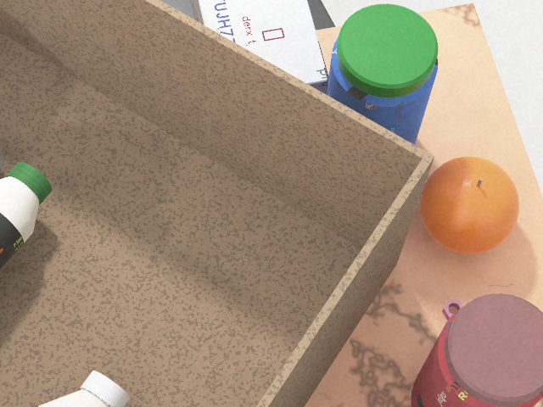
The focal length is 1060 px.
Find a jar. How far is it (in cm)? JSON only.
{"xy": [385, 67], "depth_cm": 67.4}
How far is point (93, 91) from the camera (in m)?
0.815
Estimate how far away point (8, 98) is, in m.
0.811
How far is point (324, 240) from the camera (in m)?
0.767
